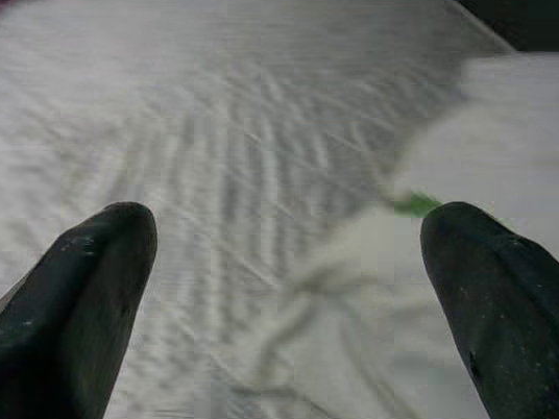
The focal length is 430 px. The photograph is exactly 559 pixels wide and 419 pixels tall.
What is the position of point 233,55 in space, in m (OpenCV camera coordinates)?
(-0.099, -0.329, 0.894)

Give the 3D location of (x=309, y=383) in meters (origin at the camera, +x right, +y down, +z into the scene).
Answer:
(0.025, 0.145, 0.355)

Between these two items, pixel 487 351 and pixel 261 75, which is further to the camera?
pixel 261 75

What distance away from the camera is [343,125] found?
27.82 inches

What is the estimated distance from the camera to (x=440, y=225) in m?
0.10

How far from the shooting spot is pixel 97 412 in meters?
0.07

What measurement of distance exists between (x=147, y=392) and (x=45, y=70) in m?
0.71

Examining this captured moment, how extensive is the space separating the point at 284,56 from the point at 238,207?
1.637ft

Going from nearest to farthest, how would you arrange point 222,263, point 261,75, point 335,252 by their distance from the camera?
point 335,252 < point 222,263 < point 261,75

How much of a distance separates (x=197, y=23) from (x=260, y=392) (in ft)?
3.04

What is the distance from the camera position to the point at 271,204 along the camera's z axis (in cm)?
54.4

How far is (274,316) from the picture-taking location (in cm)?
37.1

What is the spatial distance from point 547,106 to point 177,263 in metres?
0.42

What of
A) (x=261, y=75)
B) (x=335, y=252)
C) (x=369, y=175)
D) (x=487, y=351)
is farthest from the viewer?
(x=261, y=75)

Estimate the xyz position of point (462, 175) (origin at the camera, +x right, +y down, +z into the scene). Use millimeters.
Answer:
(160, -30, 373)

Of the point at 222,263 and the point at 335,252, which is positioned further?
the point at 222,263

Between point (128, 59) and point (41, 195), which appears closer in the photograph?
point (41, 195)

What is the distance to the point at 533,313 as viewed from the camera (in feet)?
0.21

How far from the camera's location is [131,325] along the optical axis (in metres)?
0.09

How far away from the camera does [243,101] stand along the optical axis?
2.445ft

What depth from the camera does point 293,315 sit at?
0.37 m

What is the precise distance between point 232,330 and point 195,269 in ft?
0.28

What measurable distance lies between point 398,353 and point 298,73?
653 mm
